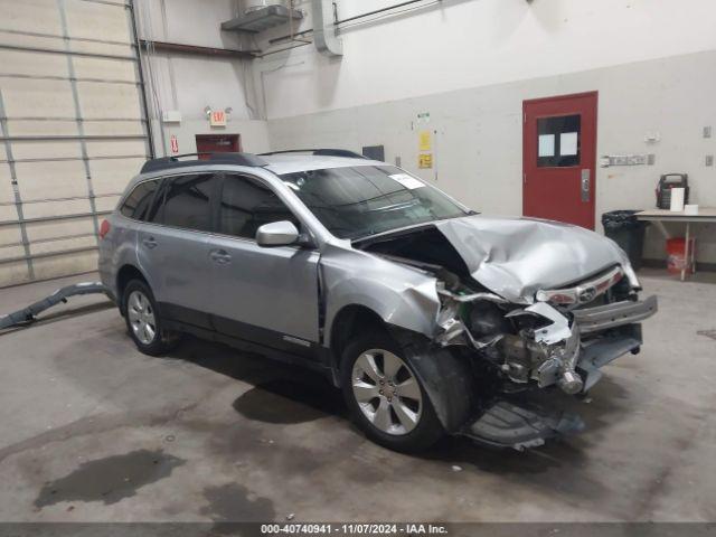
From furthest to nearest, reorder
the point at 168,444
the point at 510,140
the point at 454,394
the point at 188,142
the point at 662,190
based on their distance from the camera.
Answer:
the point at 188,142, the point at 510,140, the point at 662,190, the point at 168,444, the point at 454,394

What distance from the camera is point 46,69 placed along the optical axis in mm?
8812

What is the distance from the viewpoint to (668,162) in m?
6.84

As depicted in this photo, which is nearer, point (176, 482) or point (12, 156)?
point (176, 482)

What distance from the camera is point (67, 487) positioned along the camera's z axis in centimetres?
285

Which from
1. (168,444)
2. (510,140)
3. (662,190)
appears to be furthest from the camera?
(510,140)

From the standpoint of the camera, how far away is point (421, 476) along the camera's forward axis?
9.05 ft

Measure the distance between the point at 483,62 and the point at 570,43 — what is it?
132 centimetres

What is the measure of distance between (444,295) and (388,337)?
393 millimetres

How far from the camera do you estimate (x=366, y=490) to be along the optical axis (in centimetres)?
267

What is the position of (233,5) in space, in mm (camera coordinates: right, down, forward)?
(-2614, -5521, 11414)

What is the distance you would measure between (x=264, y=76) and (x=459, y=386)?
1057 centimetres

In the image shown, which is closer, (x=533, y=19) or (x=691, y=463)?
(x=691, y=463)

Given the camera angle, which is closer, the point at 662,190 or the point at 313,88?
the point at 662,190

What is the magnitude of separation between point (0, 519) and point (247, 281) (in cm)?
178

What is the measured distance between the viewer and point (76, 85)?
9.17m

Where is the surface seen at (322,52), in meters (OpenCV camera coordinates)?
(-0.66, -4.05, 10.20)

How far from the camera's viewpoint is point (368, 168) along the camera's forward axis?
4.05 metres

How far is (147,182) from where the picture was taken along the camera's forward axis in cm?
468

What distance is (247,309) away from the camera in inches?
143

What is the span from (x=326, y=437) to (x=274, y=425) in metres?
0.38

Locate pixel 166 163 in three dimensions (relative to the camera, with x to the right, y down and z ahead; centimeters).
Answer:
(-162, -89, 461)

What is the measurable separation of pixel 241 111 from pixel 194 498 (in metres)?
10.4
